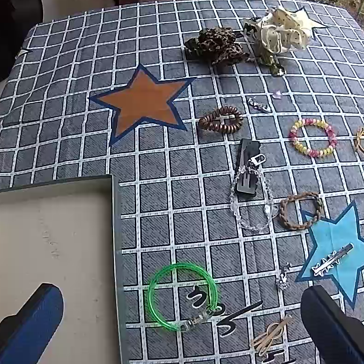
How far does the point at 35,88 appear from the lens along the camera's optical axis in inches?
17.83

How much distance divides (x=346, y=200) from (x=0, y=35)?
3.806 feet

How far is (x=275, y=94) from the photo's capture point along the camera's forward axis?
0.41 metres

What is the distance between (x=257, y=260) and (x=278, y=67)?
31.8 centimetres

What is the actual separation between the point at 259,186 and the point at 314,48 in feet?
1.08

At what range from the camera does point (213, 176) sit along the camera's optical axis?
1.174 ft

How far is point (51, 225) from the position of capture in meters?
0.34

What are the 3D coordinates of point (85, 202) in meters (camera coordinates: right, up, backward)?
(-0.122, -0.025, -0.346)

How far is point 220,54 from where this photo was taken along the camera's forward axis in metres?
0.42

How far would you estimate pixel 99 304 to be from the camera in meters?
0.29

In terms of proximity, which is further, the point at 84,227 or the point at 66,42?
the point at 66,42

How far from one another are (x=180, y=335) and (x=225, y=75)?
0.38 metres

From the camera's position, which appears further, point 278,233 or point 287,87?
point 287,87

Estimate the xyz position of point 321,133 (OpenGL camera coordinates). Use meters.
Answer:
(0.206, 0.075, -0.382)

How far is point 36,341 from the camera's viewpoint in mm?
81

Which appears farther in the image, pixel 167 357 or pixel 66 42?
pixel 66 42

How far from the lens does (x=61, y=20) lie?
53.6cm
